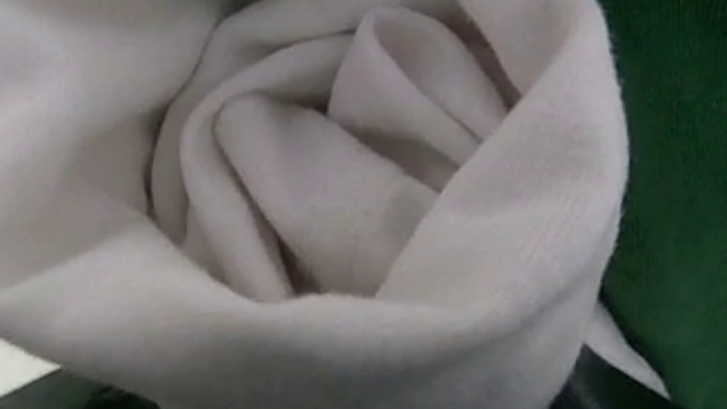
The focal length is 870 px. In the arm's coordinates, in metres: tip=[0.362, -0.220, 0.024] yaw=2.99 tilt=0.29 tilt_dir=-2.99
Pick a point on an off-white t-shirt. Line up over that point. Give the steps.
Off-white t-shirt: pixel (354, 172)
Spot straight below the gripper: (360, 302)
Error right in the picture ≈ -0.004 m
Error up in the picture ≈ 0.049 m
Picture right, in the arm's axes = (cos(yaw), sin(yaw)) = (cos(2.99), sin(2.99)) = (-0.989, 0.151)
Picture up, in the arm's axes = (-sin(yaw), cos(yaw)) = (-0.151, -0.989)
Move = error right * picture right + error up * picture up = -0.004 * (-0.989, 0.151) + 0.049 * (-0.151, -0.989) = (-0.003, -0.049) m
Goal = tip + move = (0.362, -0.220) + (-0.003, -0.049) = (0.359, -0.269) m
Distance to move = sqrt((-0.003)^2 + (-0.049)^2) = 0.049 m
Lined up already (within 0.02 m)? 0.049 >= 0.02, so no
